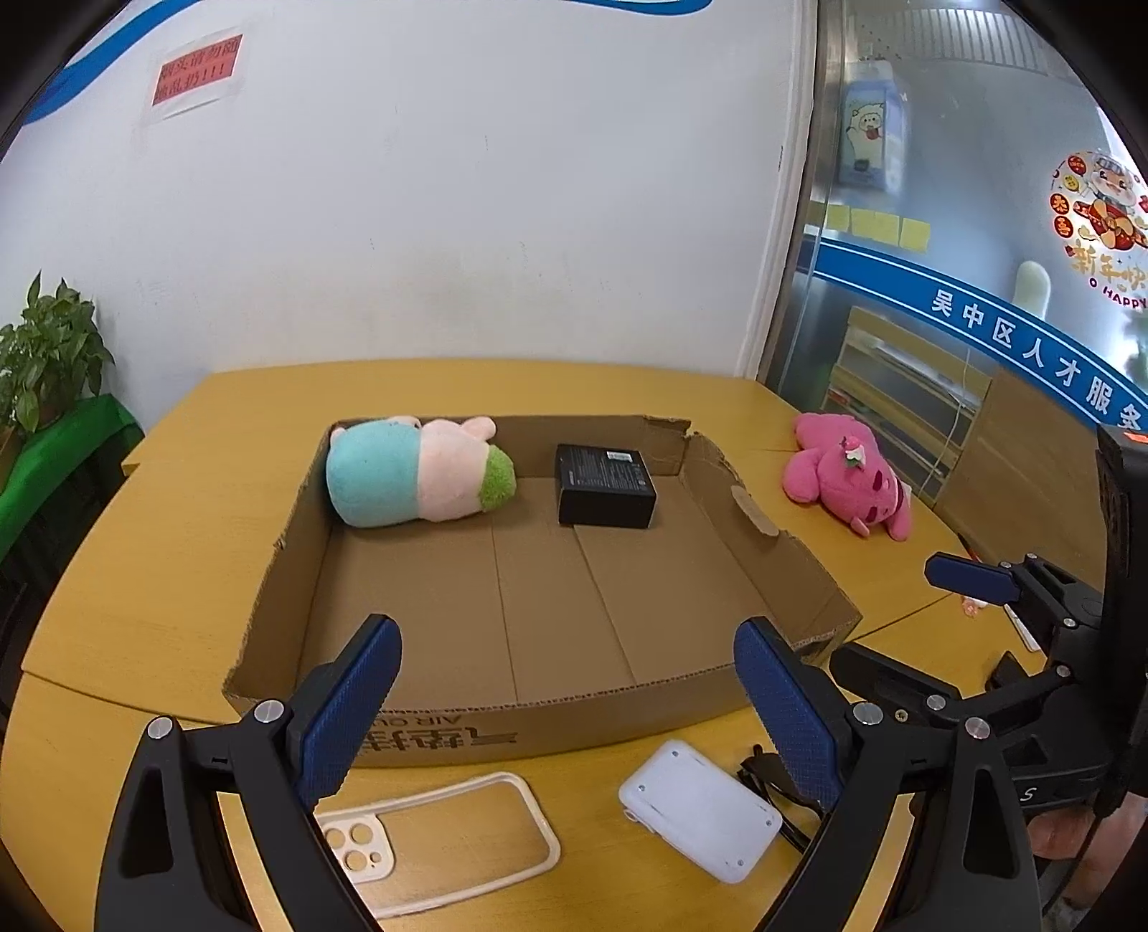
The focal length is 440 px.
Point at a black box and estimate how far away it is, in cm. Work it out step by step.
Position in the image: (607, 484)
Edges: (558, 484), (654, 489)
Size in pixels = √((654 - 558)² + (489 - 484)²) = 96 px
Actual size ≈ 10.4 cm
Distance from the camera = focal length · actual size / size in pixels = 440 · 10.4 / 96 = 47.7 cm
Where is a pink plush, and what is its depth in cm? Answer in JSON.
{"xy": [850, 484], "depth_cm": 52.9}
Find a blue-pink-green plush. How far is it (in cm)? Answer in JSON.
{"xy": [413, 473], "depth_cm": 38.6}
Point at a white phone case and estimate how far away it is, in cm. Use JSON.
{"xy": [438, 839], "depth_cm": 20.2}
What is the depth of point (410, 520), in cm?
43.7
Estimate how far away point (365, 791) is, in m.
0.217
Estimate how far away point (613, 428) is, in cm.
54.3
